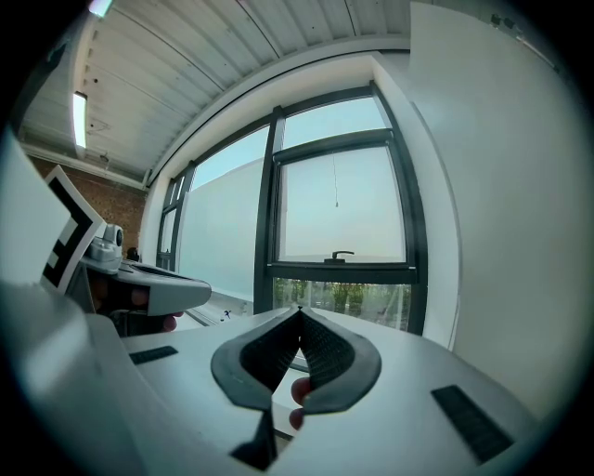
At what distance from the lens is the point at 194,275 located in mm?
1378

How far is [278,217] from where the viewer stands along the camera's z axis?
3.150ft

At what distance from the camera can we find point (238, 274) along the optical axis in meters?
1.08

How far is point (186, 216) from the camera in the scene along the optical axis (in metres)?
1.65

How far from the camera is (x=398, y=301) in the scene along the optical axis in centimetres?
65.3

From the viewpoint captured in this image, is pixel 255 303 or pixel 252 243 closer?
pixel 255 303

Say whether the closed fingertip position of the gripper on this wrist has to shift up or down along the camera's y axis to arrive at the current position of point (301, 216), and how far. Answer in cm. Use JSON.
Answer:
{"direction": "up", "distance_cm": 20.6}

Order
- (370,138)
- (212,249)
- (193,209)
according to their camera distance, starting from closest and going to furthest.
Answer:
1. (370,138)
2. (212,249)
3. (193,209)

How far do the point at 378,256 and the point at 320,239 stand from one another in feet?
1.14

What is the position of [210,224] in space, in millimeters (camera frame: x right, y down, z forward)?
(-951, -155, 1342)

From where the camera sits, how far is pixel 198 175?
1.73 m

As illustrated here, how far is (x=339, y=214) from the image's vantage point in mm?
829

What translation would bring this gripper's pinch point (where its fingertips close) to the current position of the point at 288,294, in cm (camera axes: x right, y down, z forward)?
(-7.1, 32.1, 80.9)

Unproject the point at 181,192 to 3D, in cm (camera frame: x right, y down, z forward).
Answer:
(-182.2, -71.3, 173.1)

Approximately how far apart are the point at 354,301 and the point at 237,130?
2.09 meters

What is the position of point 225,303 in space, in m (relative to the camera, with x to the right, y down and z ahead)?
(-0.690, 0.603, 1.161)

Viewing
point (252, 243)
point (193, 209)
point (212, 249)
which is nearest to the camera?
point (252, 243)

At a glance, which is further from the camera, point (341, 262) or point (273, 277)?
point (273, 277)

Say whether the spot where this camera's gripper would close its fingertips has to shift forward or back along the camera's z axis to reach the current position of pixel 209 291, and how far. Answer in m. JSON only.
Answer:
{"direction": "forward", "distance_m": 0.036}

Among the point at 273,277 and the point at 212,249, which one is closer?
the point at 273,277

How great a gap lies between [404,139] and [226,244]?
1.53 metres

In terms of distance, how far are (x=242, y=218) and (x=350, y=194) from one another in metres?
0.86

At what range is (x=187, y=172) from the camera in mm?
1725

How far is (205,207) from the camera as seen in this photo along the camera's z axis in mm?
1435

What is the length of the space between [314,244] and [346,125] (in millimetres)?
956

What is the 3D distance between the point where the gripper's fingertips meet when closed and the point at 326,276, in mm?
672

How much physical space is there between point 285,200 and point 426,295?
1.01m
